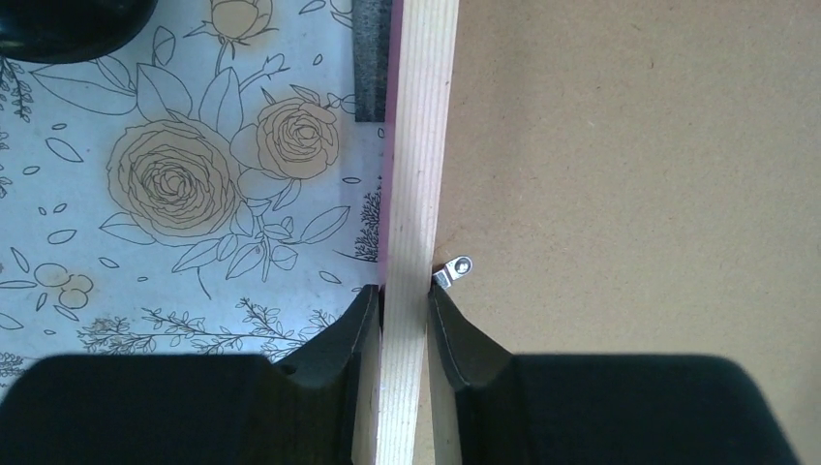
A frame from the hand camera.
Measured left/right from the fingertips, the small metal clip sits 0.8in to the right.
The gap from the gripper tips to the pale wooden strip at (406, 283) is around 0.8in.
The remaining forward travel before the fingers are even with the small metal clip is 0.5in.
